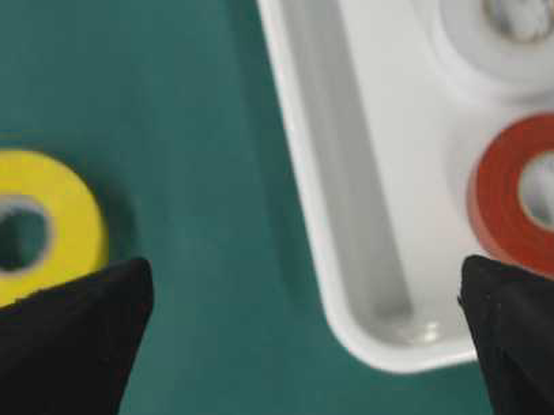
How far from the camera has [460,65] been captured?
398 mm

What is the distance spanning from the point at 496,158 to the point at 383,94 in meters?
0.06

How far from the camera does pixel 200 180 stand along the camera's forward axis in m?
0.40

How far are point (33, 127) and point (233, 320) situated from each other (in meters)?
0.12

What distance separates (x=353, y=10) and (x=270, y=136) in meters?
0.07

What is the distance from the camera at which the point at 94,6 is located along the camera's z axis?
413 millimetres

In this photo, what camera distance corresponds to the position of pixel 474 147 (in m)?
0.40

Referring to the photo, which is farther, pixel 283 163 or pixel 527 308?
pixel 283 163

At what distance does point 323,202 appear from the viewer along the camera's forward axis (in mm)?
351

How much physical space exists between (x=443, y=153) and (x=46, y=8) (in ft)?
0.63

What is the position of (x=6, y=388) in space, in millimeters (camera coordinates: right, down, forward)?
(-31, 20, 101)

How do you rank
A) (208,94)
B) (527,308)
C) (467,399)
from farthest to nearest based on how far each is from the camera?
(208,94)
(467,399)
(527,308)

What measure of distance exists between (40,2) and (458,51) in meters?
0.19

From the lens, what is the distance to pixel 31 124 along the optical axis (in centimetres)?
40.0

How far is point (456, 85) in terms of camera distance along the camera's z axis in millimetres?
409

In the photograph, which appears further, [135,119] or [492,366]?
[135,119]

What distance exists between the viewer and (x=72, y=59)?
40.7 cm

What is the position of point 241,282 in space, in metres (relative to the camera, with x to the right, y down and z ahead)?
(-0.015, 0.033, 0.385)

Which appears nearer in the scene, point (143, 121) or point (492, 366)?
point (492, 366)

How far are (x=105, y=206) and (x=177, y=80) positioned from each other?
0.216ft

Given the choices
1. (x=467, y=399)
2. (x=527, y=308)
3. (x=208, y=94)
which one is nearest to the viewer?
(x=527, y=308)

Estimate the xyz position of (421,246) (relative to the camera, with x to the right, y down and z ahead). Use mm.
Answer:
(64, 18, 391)

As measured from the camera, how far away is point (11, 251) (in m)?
0.38
